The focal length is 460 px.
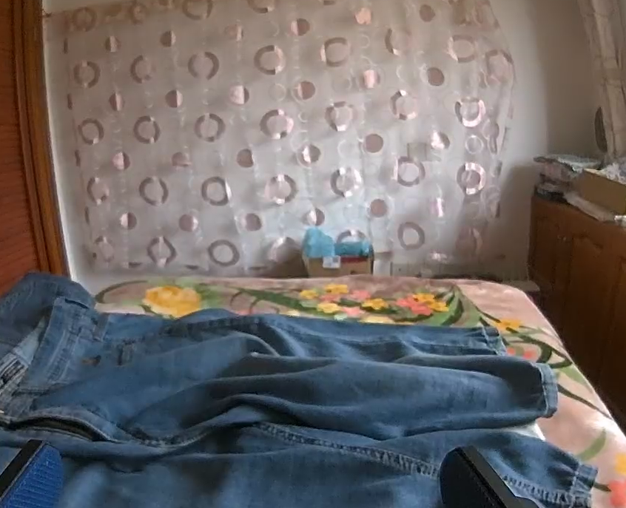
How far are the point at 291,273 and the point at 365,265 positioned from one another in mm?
431

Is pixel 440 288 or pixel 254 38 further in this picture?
pixel 254 38

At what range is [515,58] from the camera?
1986 millimetres

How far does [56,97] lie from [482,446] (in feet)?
8.194

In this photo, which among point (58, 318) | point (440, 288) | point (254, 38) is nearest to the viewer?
point (58, 318)

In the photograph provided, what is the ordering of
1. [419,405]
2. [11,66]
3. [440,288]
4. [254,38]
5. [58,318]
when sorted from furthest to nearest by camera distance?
[254,38], [440,288], [11,66], [58,318], [419,405]

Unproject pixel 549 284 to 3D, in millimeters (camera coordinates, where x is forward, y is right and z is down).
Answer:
(1990, 1152, 112)

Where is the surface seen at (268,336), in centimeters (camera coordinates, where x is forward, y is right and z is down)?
(50.0, -5.0, 9.2)

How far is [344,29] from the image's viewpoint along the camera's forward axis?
6.501ft

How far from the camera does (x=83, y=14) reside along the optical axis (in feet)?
6.392

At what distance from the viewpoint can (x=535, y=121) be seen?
2062 millimetres

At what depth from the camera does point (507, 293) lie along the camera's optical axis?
1.481 metres

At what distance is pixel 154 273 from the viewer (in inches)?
90.78

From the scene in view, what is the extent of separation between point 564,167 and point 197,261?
1.865 metres

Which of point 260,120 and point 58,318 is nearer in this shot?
point 58,318

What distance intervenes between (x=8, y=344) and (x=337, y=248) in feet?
5.834

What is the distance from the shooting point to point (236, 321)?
51.6cm

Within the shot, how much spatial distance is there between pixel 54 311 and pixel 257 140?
1747 millimetres

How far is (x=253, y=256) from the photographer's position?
2275 mm

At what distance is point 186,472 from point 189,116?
2.052m

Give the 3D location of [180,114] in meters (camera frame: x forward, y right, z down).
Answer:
(2.093, -0.625, -0.696)

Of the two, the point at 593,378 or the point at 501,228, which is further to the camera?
the point at 501,228

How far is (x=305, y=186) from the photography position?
219.4 centimetres
